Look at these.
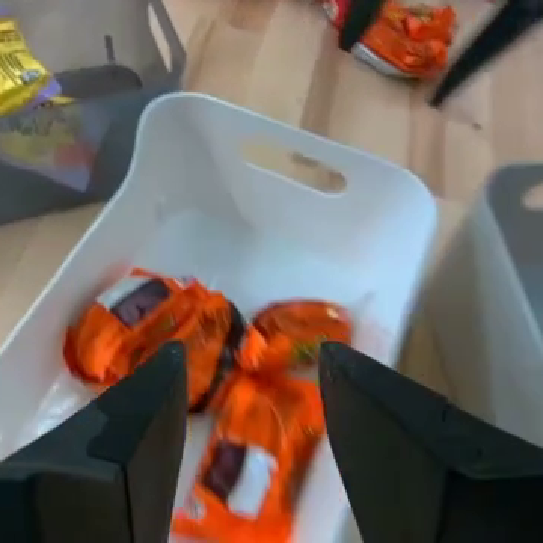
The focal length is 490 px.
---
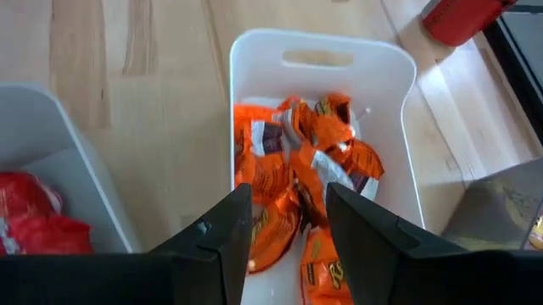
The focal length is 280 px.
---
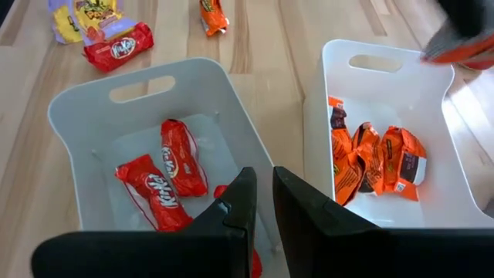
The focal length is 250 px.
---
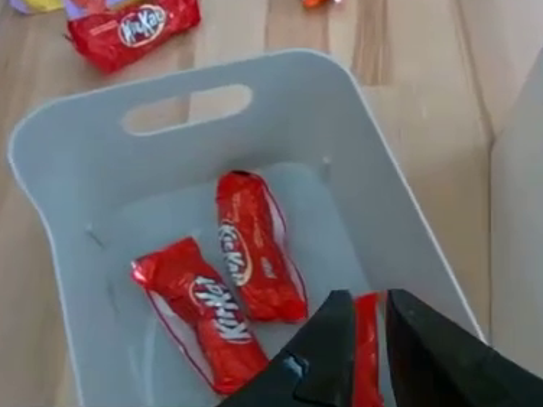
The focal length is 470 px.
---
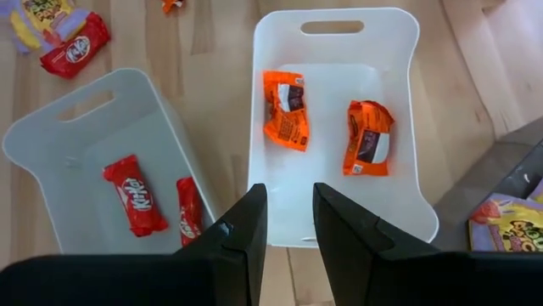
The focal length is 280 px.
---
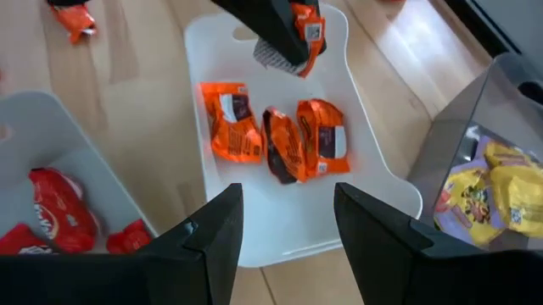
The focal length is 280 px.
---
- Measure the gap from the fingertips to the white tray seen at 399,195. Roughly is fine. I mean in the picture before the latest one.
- About 7 inches
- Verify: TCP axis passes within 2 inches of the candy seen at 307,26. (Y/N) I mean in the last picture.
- N
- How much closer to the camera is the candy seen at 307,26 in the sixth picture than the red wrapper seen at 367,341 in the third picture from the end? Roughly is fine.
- 3 inches
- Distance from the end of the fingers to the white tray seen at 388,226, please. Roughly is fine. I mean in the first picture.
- About 6 inches
